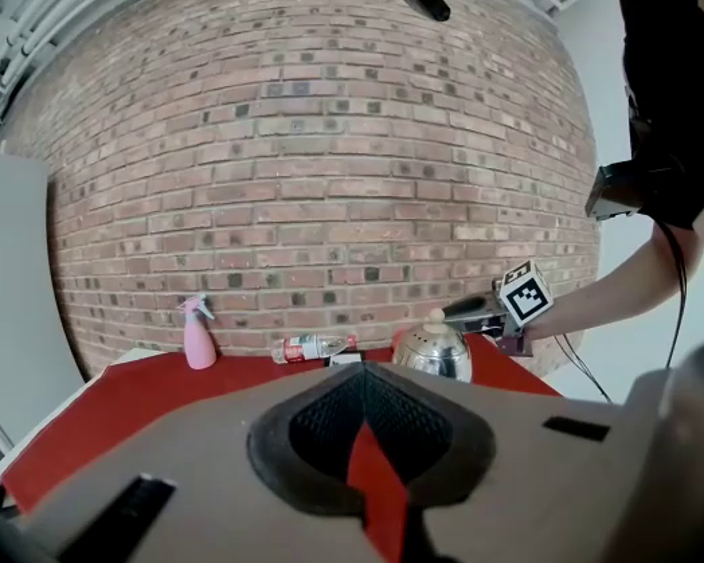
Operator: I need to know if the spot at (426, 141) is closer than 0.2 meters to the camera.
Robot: no
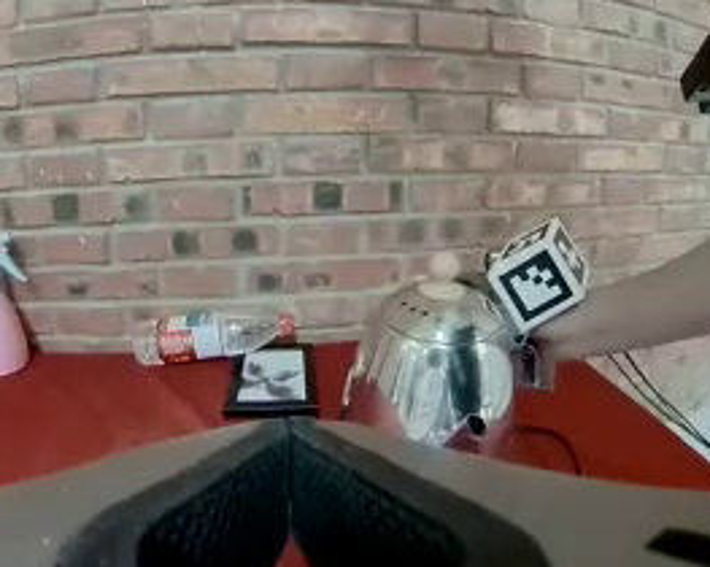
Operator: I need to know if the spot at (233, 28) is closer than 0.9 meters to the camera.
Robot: yes
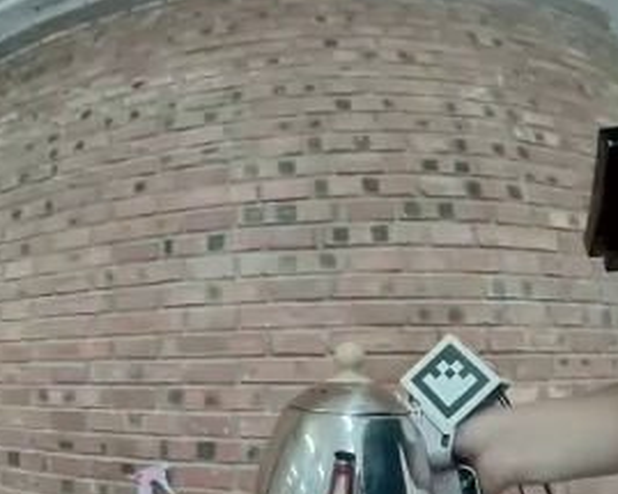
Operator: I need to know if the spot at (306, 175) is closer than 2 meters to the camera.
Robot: yes
